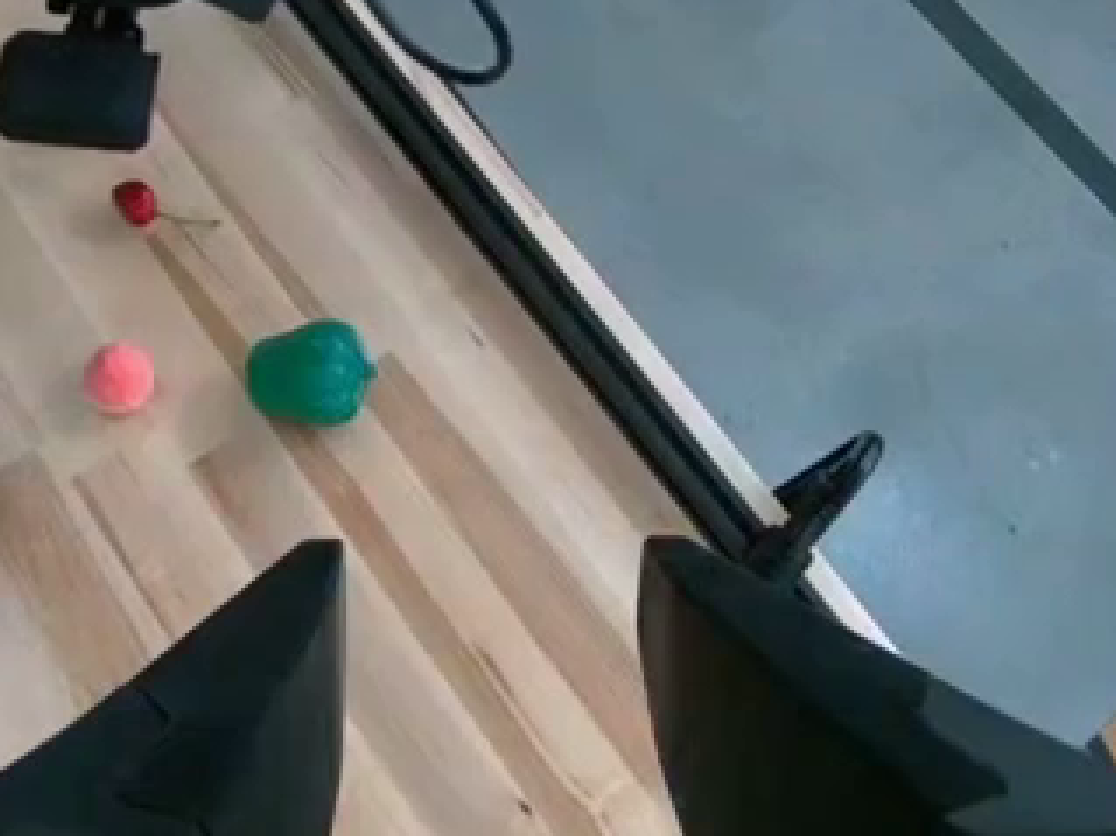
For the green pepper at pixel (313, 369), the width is 5.4 cm.
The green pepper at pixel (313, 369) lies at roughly 50.9 cm from the camera.
